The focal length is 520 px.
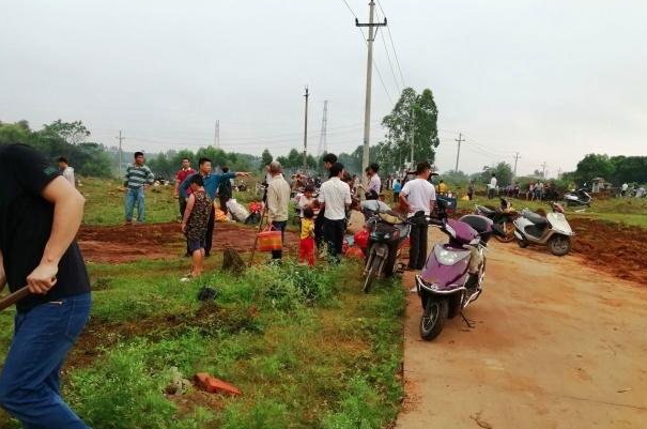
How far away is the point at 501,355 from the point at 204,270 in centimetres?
455

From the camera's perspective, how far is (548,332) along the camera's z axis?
18.8 feet

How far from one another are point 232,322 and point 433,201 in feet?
13.2

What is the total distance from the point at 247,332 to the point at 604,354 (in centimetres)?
351

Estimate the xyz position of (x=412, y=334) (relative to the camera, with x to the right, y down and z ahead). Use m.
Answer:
(0.94, 1.27, 5.54)

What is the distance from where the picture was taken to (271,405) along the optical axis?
3.46 metres

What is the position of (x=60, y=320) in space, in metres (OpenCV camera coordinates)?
(-1.20, 0.48, 2.39)

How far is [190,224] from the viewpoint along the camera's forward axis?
7306 mm

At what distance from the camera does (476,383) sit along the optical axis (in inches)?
172

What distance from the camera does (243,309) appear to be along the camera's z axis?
18.5 ft

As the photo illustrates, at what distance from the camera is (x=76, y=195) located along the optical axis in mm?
2377

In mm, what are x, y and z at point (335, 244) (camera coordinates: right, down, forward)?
(191, 485, 8481)

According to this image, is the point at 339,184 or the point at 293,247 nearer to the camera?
the point at 339,184

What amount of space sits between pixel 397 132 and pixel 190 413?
4879 cm

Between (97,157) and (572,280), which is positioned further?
(97,157)

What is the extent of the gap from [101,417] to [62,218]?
1478 millimetres

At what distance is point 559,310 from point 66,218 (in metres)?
6.05

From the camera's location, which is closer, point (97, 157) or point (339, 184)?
point (339, 184)

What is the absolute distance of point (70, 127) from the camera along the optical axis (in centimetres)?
6699

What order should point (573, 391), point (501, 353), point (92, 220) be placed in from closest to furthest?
point (573, 391)
point (501, 353)
point (92, 220)

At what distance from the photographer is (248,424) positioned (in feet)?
10.5

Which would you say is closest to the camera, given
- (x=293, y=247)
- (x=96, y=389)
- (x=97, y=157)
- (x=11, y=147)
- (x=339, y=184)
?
(x=11, y=147)

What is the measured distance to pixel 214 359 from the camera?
14.4ft
